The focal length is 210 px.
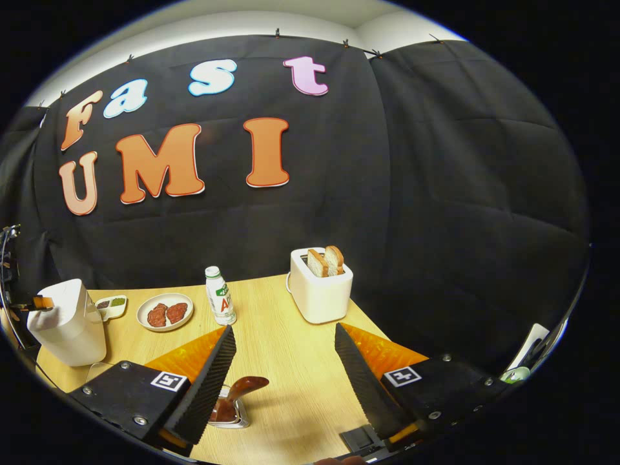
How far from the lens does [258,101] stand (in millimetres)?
609

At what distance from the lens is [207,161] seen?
2.052ft

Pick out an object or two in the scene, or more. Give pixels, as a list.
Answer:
- wooden spoon (243, 389)
- metal chopstick holder (230, 416)

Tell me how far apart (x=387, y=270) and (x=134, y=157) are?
1233mm

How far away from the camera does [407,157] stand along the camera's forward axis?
0.733 metres

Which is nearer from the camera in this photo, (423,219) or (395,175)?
(423,219)

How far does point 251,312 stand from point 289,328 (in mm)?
136

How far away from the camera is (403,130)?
701 millimetres

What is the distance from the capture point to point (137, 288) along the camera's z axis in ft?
2.151

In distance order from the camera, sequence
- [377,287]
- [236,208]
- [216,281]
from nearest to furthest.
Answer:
[216,281]
[236,208]
[377,287]

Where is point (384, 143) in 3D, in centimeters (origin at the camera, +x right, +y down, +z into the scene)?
(35.1, -45.0, 80.5)

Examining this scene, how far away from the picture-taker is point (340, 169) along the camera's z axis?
785 mm

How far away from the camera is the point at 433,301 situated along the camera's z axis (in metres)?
0.688

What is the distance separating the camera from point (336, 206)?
0.825m

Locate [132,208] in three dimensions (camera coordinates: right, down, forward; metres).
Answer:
(-0.683, -0.113, 0.569)

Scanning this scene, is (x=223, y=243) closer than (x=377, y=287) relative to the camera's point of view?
Yes

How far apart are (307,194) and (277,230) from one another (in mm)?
199

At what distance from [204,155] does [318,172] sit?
1.422 feet
